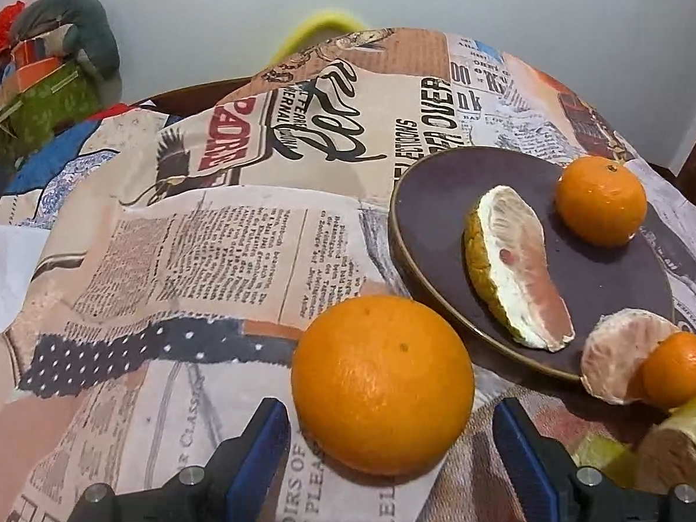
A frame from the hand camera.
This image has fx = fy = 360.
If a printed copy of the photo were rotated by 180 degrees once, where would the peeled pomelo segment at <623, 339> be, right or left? left
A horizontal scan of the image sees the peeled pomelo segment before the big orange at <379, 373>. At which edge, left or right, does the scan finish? left
